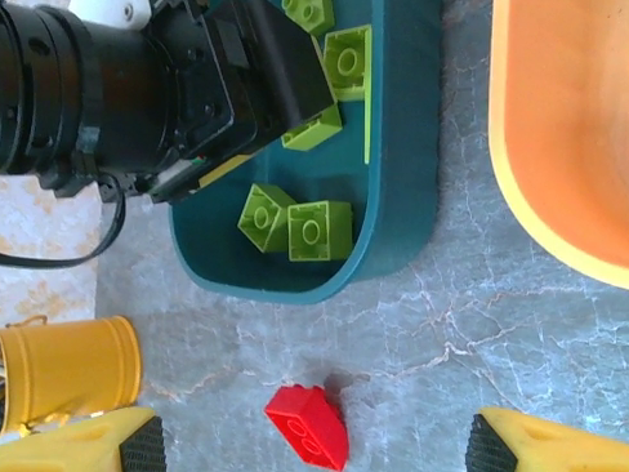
[request] Identify the direction, left or right, in which the orange tub at x=607, y=19 must move to be horizontally centred in the picture.
[reply] Left.
[request] Which horizontal direction does the orange tub at x=607, y=19 take toward the red lego at x=309, y=422 in this image, right or left?
[reply] Left.
[request] Which vertical direction, in this photo, should the gripper move to put distance between itself and the orange tub at x=607, y=19?
[reply] Down.
